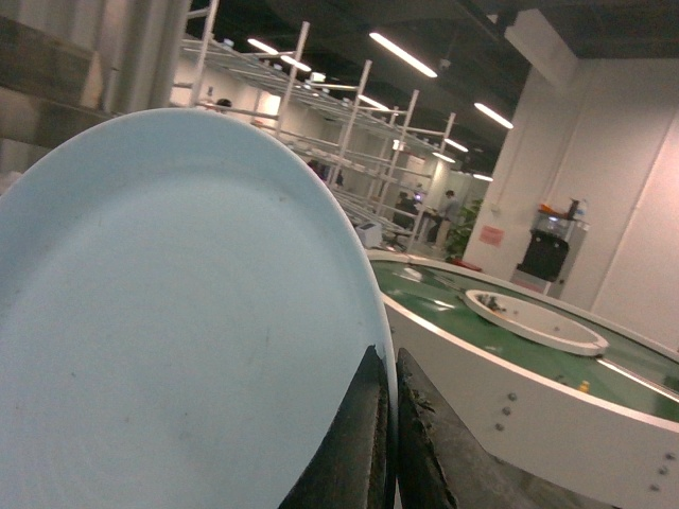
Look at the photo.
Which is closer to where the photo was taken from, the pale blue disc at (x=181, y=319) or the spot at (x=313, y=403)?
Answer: spot at (x=313, y=403)
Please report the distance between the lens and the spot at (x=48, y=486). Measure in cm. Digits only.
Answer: 12.7
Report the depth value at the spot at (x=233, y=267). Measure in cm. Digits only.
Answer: 13.2
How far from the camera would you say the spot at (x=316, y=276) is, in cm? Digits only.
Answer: 11.9
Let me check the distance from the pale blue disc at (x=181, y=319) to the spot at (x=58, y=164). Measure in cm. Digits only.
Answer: 7.5
